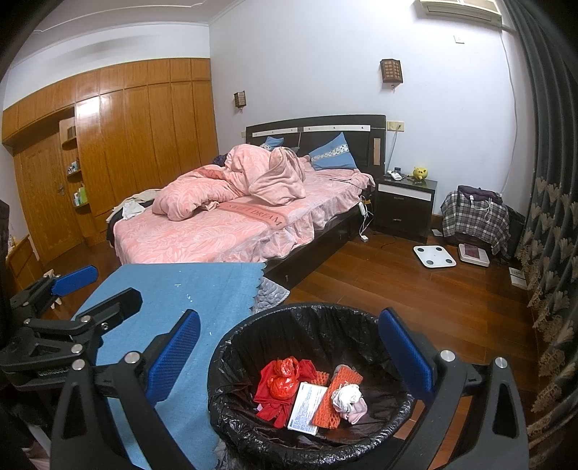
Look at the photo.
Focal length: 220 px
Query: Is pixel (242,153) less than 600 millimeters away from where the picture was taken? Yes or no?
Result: no
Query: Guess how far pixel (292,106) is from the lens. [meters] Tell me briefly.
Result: Looking through the camera, pixel (292,106) is about 2.244 meters away.
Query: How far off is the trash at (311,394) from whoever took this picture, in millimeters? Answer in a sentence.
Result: The distance between the lens and the trash at (311,394) is 349 millimeters.
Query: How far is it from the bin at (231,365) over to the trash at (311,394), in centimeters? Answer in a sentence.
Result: The direct distance between the bin at (231,365) and the trash at (311,394) works out to 15.9 centimeters.
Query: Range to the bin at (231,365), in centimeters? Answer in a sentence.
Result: The camera is separated from the bin at (231,365) by 32.7 centimeters.
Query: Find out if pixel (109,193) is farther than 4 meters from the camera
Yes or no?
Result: no
